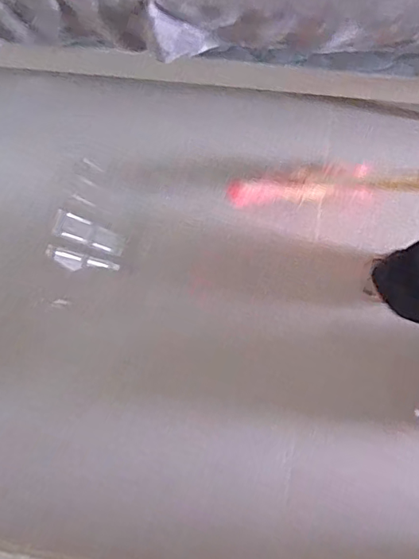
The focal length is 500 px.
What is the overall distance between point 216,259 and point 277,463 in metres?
0.452

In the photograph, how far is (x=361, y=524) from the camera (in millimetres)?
1127

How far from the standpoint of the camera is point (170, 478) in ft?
3.896

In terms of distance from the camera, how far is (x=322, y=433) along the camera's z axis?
47.16 inches

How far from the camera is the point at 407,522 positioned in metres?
1.105

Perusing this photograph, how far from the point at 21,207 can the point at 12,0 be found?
0.869 meters

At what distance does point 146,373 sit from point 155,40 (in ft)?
2.385

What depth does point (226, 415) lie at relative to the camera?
1233 millimetres

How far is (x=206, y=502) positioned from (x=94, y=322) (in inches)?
17.52

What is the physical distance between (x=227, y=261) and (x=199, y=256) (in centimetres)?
6.9

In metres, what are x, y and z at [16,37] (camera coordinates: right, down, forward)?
(-0.396, -0.504, 1.040)

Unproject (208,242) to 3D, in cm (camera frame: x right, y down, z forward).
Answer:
(0.5, -10.0, 124.6)

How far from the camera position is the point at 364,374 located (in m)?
1.183

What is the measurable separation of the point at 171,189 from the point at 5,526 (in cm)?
72.3

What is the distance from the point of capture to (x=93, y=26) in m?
0.943

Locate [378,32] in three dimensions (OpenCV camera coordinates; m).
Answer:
(0.286, -0.417, 0.757)

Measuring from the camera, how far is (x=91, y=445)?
3.967 feet

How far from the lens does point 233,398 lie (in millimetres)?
1242
